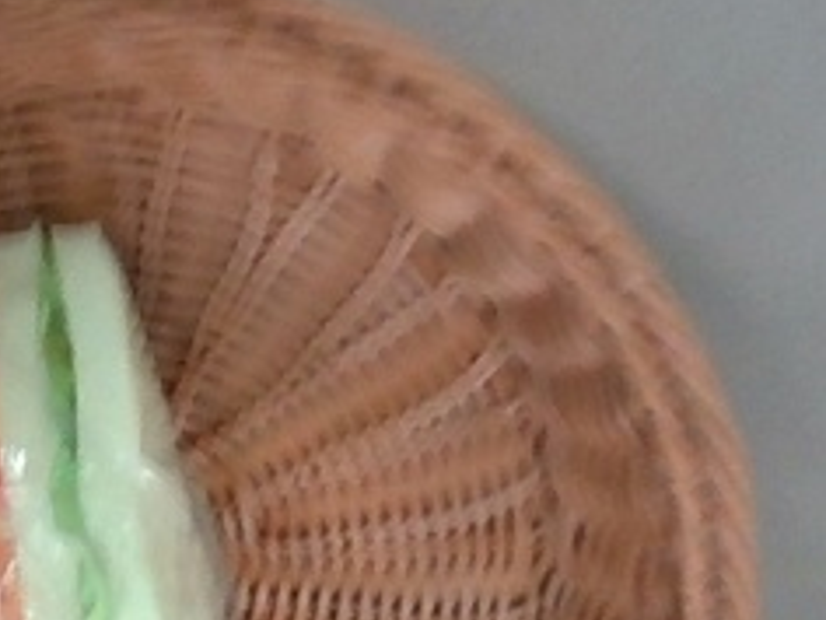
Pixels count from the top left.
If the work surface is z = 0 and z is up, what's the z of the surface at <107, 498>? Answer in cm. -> 6.7cm
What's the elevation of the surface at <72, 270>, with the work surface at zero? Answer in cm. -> 3.1cm
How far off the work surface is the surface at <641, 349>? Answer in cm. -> 5.0cm
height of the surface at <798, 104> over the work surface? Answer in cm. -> 0.0cm
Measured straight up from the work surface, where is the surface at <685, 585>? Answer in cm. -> 5.0cm
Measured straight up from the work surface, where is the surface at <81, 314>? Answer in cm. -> 3.9cm
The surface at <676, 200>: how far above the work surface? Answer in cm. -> 0.0cm
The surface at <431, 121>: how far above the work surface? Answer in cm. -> 4.6cm
